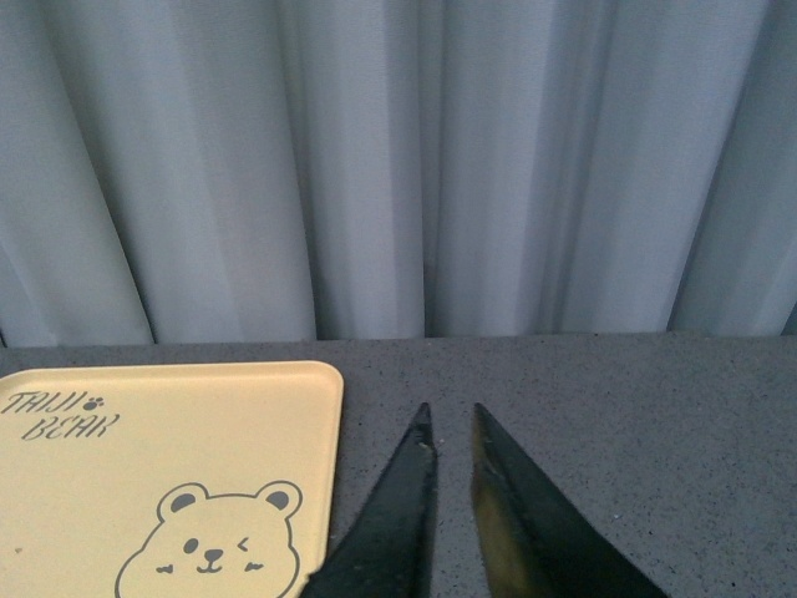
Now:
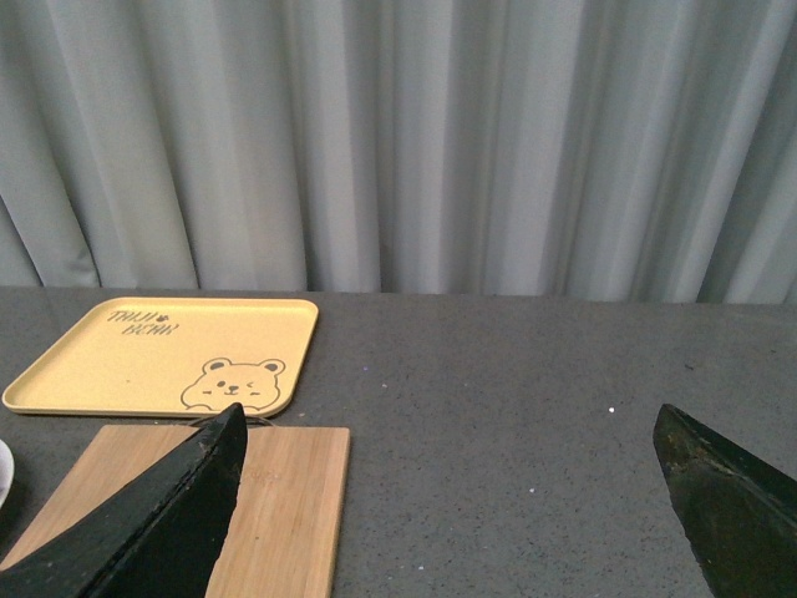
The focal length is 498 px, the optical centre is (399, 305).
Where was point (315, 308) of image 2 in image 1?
[338, 374]
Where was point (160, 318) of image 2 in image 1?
[89, 403]
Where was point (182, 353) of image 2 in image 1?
[123, 475]
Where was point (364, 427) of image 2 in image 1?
out of view
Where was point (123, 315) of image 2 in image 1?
[30, 401]
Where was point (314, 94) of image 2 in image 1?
[325, 30]
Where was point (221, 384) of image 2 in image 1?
[190, 546]
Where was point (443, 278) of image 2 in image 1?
[521, 313]
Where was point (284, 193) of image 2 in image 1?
[280, 197]
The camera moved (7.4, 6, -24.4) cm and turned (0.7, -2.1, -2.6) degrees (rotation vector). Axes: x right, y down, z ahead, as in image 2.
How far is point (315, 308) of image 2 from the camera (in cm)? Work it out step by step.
Match in image 1: (338, 374)
Lens distortion: small
Without the rotation = (338, 374) rotated by (-0.7, 2.1, 2.6) degrees = (353, 378)
Shift in y = 378 - 308 = 70 px
Pixels from centre = 378 - 305 = 73 px
Depth = (focal length · move down - pixels from centre · move ahead) / shift = (498 · 6 - 73 · (-24.4)) / 70 = (2988 - (-1781.2)) / 70 = 4769.2 / 70 = 68.1 cm
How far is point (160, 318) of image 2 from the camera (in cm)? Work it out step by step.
Match in image 1: (89, 403)
Lens distortion: small
Without the rotation = (89, 403) rotated by (-0.7, 2.1, 2.6) degrees = (109, 394)
Shift in y = 394 - 318 = 76 px
Pixels from centre = 394 - 305 = 89 px
Depth = (focal length · move down - pixels from centre · move ahead) / shift = (498 · 6 - 89 · (-24.4)) / 76 = (2988 - (-2171.6)) / 76 = 5159.6 / 76 = 67.9 cm
